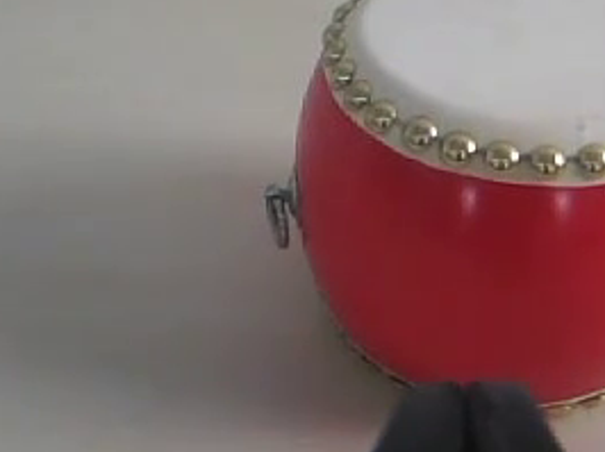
In terms of depth, which comes first from the camera: the point at column 353, row 5 or the drum seen at column 517, row 189? Between the point at column 353, row 5 and the drum seen at column 517, row 189, the one closer to the camera is the drum seen at column 517, row 189.
How far apart, point to point, are the point at column 242, row 85 and the drum seen at column 517, row 189? Roughly is fine. As the crow flies, the point at column 242, row 85 to the drum seen at column 517, row 189 is 24 cm.
If I'm looking through this camera, how far away is the point at column 264, row 14? Roughly is fine. The z-distance from the camera to the point at column 264, row 14 is 55 cm.
Please give distance of the point at column 524, row 17 from the point at column 264, row 14. Roughly is fine. As the crow flies, the point at column 524, row 17 to the point at column 264, row 14 is 24 cm.
Depth of the point at column 431, row 98 from the viewer? Roughly is fine. The depth at the point at column 431, row 98 is 29 cm.
What is the depth value of the point at column 242, row 85? Roughly is fine. As far as I can tell, the point at column 242, row 85 is 50 cm from the camera.
